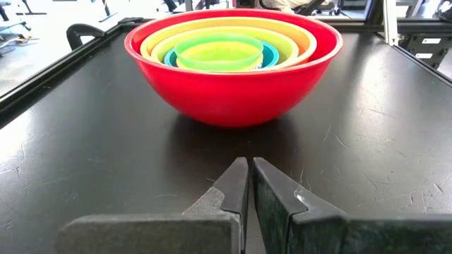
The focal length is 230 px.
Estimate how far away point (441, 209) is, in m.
0.200
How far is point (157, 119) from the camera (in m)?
0.309
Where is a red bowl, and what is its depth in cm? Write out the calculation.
Pixel: (229, 99)
Opposite edges: (139, 68), (326, 68)
Apparent size = 326 - 139 = 187 px
Actual size ≈ 18.1 cm
Depth = focal length * actual size / apparent size = 230 * 18.1 / 187 = 22.3 cm
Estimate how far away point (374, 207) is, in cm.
20.3
